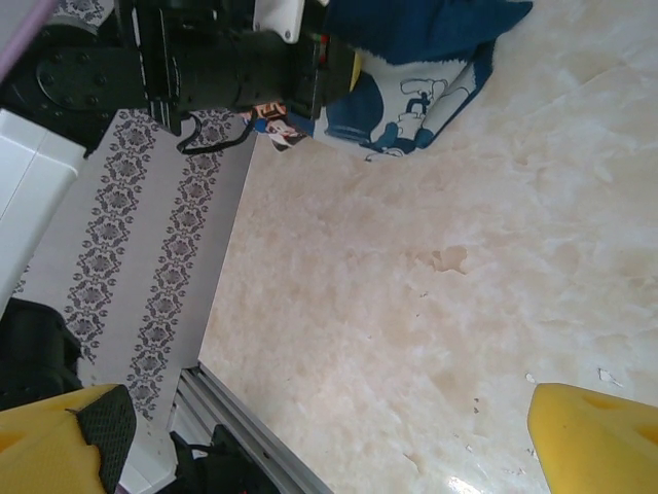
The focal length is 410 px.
Input: Give me the depth of pixel (431, 250). (in centimeters) Tell me briefly.
Output: The distance between the lens and pixel (431, 250) is 41.3 cm.
Input: Give me the depth of pixel (305, 168). (in centimeters) Tell me briefly.
Output: The distance between the lens and pixel (305, 168) is 63.6 cm.
Input: Give me the depth of pixel (304, 402). (in centimeters) Tell me briefly.
Output: The distance between the lens and pixel (304, 402) is 51.2 cm.
Input: Give me the depth of pixel (165, 352). (in centimeters) Tell me briefly.
Output: The distance between the lens and pixel (165, 352) is 81.5 cm.
Input: Give me the depth of pixel (595, 153). (in centimeters) Tell me briefly.
Output: The distance between the lens and pixel (595, 153) is 31.1 cm.
